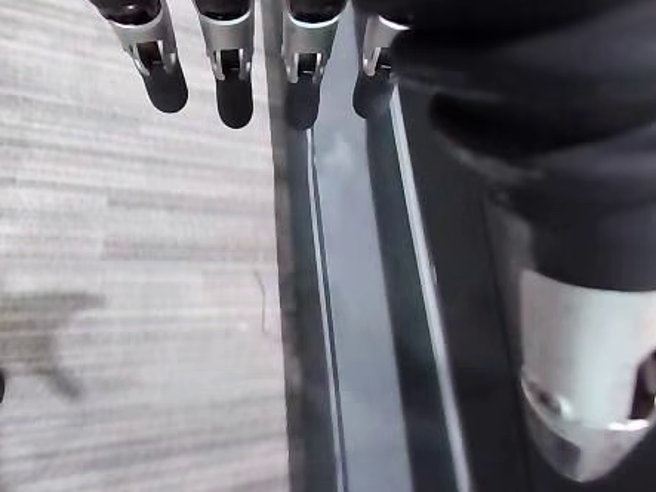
> Looking at this photo, what's the depth of the spot at <15, 351>?
About 49.8 centimeters
> From this vantage point, how far off is the spot at <344, 357>?
About 57.5 centimeters
> the spot at <641, 314> further than 3.2 centimeters from cam
Yes
> How far off is the spot at <246, 418> from whoever took this picture?
About 62.8 centimeters
> How do the spot at <527, 221> and the spot at <290, 319> compare, which is closer to the camera?
The spot at <527, 221>
> What distance separates the spot at <425, 406> from the camera?
About 62.3 centimeters
> What's the distance between the spot at <527, 221> and the spot at <15, 351>?
About 59.1 centimeters
